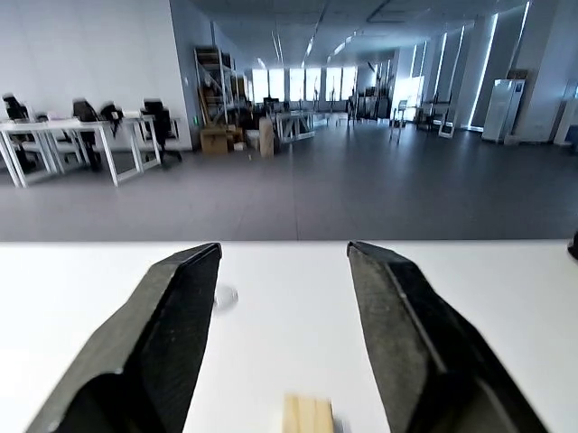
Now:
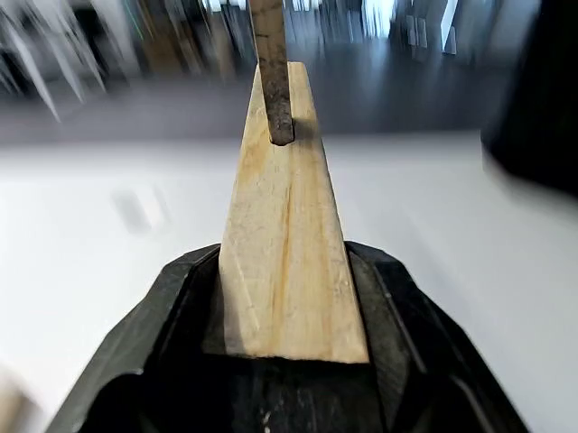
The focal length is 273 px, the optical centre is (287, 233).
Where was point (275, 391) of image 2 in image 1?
moved
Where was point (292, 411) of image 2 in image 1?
moved
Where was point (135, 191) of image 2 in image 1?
hidden
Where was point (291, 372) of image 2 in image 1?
moved
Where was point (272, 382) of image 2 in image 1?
moved
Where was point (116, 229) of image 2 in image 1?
hidden
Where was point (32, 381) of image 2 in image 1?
out of view
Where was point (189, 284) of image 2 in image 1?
on the gripper
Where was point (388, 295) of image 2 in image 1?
on the gripper
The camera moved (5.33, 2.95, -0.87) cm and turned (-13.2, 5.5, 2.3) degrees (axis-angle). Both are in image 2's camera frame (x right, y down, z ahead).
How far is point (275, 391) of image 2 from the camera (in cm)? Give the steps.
Match in image 1: it moved, so can't triangulate
Depth by eye ≈ 6.5 cm
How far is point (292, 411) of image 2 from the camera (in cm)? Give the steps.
Match in image 1: it moved, so can't triangulate
Depth by eye ≈ 6.2 cm
